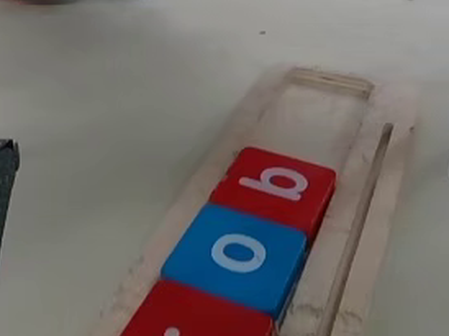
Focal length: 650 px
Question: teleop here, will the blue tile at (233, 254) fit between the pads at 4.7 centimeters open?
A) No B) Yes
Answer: B

